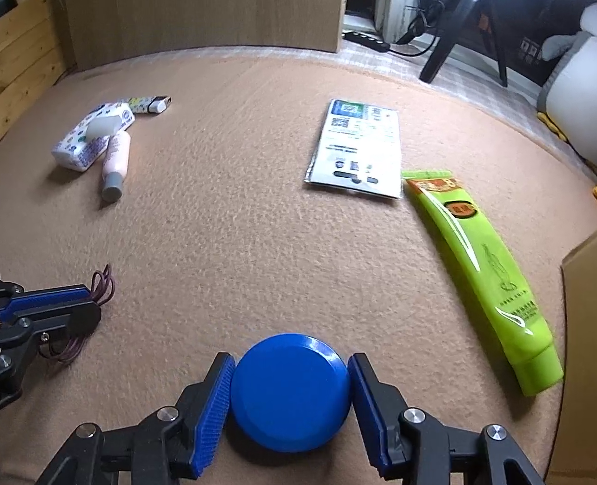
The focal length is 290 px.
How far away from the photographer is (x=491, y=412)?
0.105m

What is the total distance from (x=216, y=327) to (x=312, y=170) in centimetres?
11.1

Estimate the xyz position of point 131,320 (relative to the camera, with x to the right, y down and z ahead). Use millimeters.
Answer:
(-91, 40, 134)

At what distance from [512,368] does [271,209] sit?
0.553 ft

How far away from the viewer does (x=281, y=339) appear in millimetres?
109

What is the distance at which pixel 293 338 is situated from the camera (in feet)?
0.359

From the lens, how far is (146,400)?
11.2cm

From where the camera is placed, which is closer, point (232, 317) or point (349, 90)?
point (232, 317)

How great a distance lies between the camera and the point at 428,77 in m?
0.270

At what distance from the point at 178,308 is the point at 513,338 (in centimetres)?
17.5

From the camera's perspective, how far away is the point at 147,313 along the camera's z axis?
0.136 meters

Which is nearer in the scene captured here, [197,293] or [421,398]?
[421,398]

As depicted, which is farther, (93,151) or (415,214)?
(93,151)

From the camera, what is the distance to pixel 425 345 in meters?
0.126

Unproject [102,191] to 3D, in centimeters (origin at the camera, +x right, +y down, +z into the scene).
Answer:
(-13.8, -4.2, 16.9)

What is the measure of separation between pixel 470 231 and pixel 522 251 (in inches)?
2.20

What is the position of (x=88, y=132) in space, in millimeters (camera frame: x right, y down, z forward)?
(-177, -103, 186)

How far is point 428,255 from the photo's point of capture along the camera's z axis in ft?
0.500

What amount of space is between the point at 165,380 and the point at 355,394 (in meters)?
0.090

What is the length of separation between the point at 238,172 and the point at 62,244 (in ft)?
0.475

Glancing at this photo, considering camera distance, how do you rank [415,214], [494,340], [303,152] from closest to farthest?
[494,340], [415,214], [303,152]

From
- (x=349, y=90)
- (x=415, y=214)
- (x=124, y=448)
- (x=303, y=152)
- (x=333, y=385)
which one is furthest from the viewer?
(x=349, y=90)

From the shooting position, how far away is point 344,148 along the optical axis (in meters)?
0.189
